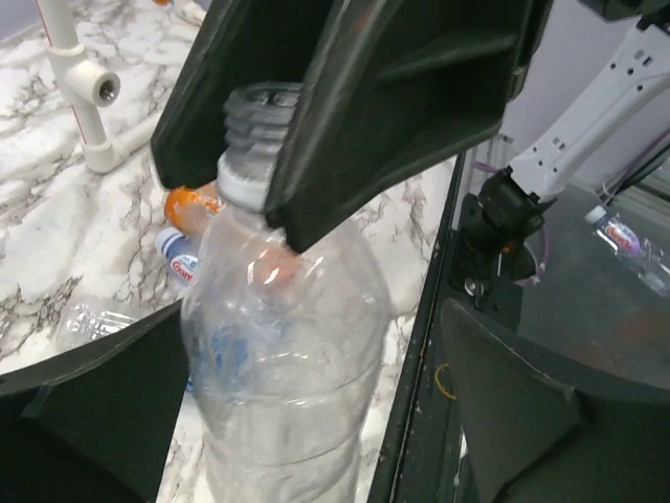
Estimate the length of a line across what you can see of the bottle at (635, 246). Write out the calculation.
Actual size ~ 5.1 cm
Edge pixels: (621, 261), (643, 238)
Size in pixels = sqrt((643 - 621)**2 + (261 - 238)**2) = 32 px
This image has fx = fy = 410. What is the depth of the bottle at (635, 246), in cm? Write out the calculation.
Distance = focal length * actual size / size in pixels = 410 * 5.1 / 32 = 65.3 cm
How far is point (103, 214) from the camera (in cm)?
49.9
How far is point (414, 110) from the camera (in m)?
0.102
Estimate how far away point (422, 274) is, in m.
0.583
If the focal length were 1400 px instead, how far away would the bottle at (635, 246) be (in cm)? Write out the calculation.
Distance = focal length * actual size / size in pixels = 1400 * 5.1 / 32 = 223.1 cm
